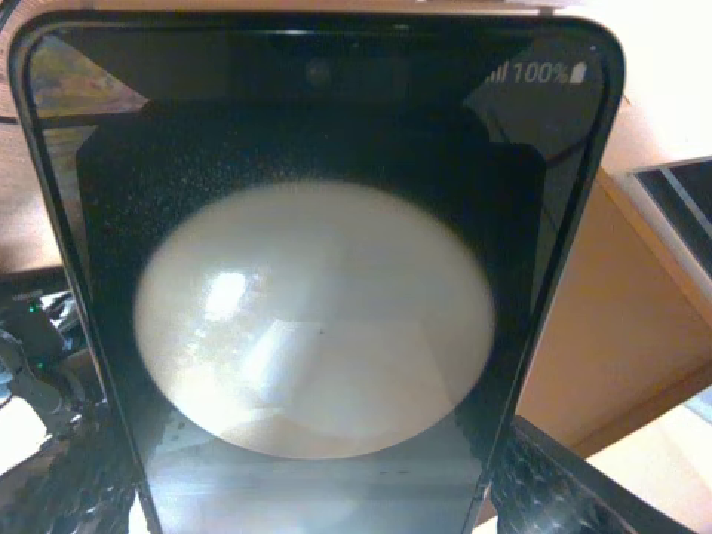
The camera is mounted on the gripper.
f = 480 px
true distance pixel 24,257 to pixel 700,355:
119.2cm.
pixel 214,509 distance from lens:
10.0cm.
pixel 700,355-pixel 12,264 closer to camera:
Pixel 12,264.
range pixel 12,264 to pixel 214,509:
48.3cm.
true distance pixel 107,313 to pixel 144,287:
0.8cm.
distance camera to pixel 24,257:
46.1cm.
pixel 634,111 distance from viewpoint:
75.0cm.
